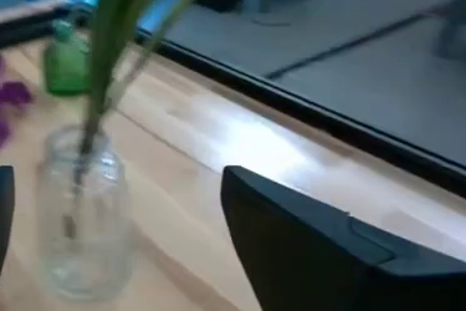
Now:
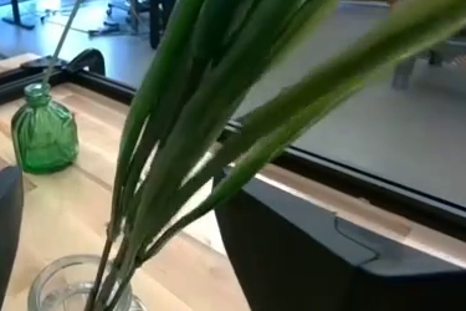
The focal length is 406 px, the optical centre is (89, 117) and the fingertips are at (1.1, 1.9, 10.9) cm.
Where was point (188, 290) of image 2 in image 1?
[169, 184]
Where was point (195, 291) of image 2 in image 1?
[174, 185]
